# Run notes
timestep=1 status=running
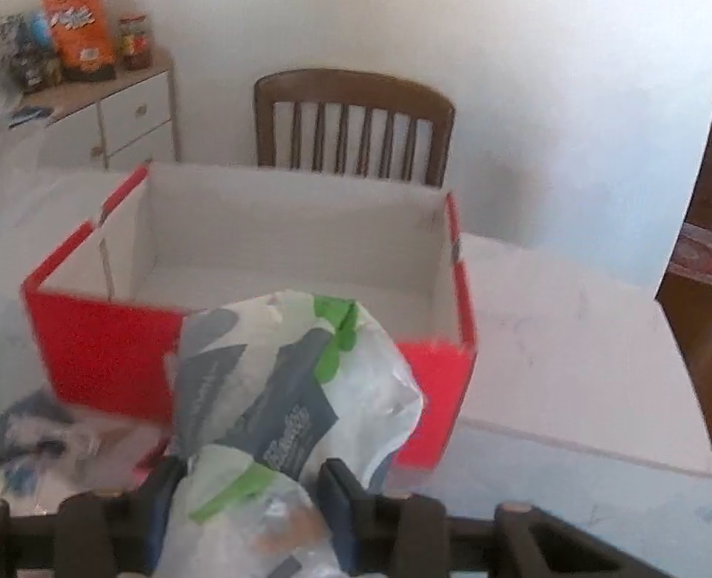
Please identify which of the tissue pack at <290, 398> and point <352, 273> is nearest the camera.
tissue pack at <290, 398>
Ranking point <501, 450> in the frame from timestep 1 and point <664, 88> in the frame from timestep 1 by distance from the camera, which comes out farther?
point <664, 88> in the frame from timestep 1
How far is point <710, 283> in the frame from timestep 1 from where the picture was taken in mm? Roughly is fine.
2188
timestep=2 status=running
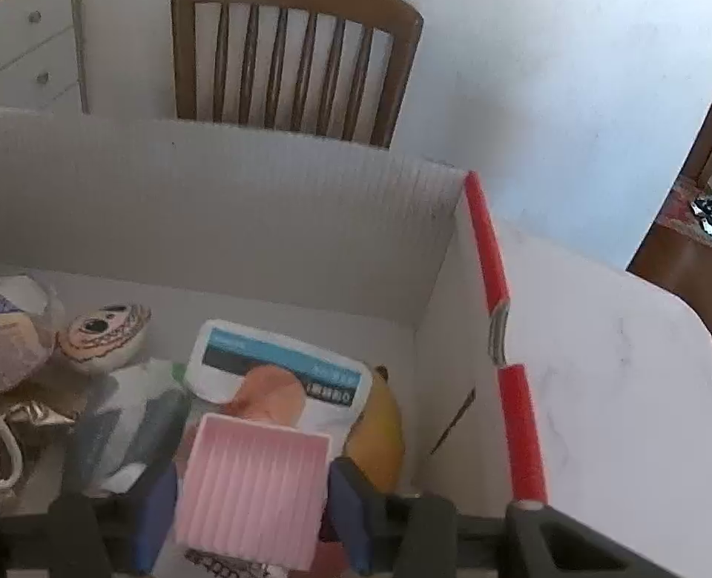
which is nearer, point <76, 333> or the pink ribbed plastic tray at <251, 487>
pink ribbed plastic tray at <251, 487>
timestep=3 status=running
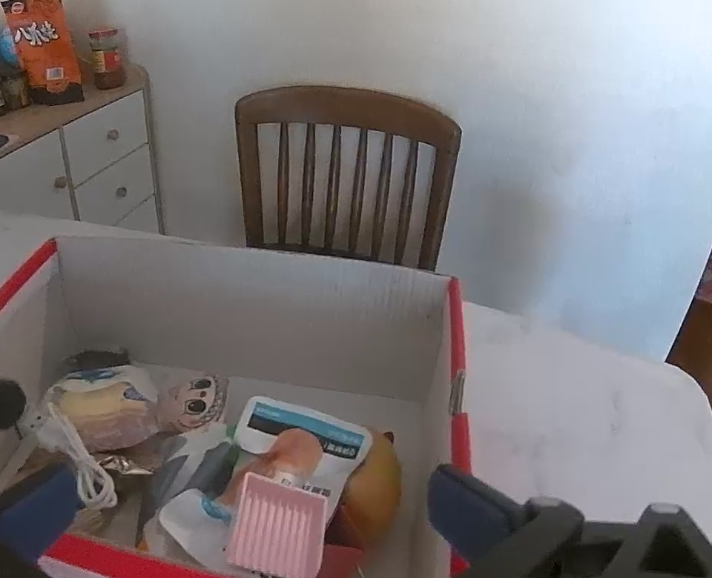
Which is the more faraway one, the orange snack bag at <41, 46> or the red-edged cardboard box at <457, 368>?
orange snack bag
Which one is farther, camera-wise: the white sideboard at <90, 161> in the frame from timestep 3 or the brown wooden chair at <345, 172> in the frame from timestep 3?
brown wooden chair
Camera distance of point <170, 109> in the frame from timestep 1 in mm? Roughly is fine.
1281
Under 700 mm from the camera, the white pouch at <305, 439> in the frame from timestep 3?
Yes.
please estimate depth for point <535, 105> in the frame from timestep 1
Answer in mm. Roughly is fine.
1114
